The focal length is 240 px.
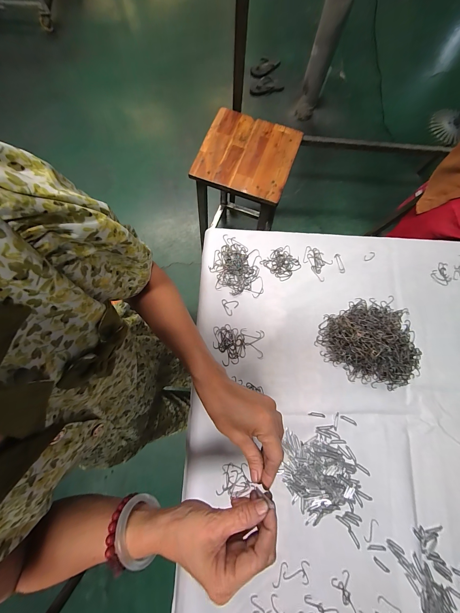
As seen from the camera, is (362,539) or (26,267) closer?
(26,267)

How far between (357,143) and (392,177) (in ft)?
2.070

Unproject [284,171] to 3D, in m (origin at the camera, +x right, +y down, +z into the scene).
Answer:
(0.180, -0.445, 0.781)

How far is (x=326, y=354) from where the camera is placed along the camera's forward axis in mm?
488

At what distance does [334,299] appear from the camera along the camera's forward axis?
0.516m

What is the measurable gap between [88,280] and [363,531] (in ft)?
1.990

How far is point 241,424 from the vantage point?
0.832 feet

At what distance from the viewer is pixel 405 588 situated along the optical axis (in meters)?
0.406

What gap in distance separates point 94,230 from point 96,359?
136 millimetres

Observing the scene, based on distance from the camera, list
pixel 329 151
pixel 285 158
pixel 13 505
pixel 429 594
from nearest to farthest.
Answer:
pixel 13 505 < pixel 429 594 < pixel 285 158 < pixel 329 151

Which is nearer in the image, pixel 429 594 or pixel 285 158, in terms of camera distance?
pixel 429 594

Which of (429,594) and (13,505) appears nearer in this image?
(13,505)

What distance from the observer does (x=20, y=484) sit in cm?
22.0

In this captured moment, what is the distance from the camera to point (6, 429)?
0.196m

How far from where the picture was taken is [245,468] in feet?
1.457

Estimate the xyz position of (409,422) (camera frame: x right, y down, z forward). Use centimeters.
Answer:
(35.3, 22.9, 46.5)

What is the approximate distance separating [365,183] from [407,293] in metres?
1.454

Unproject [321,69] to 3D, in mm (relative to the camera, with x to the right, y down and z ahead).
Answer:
(539, -1402, 1397)

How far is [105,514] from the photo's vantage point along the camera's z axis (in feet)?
0.941

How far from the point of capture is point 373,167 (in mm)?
1585

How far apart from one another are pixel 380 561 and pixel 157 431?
53.3cm

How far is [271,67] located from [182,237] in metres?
1.687

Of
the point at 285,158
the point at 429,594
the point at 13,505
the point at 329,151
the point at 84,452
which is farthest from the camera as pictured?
the point at 329,151
